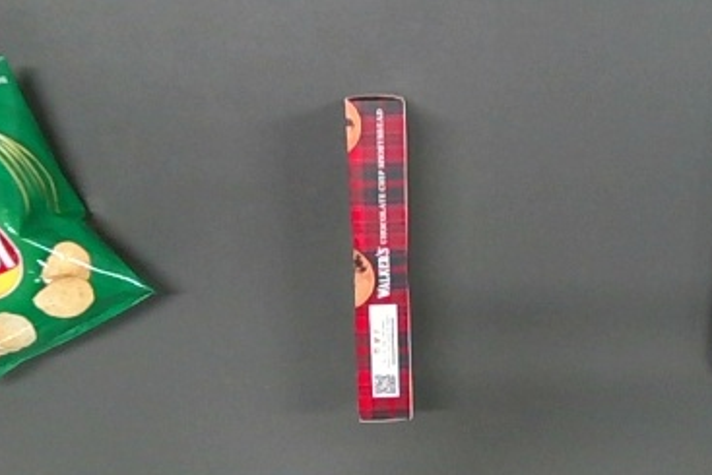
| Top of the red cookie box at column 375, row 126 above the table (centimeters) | 8 |
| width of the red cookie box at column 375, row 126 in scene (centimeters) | 4 |
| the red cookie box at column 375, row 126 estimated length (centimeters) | 23 |
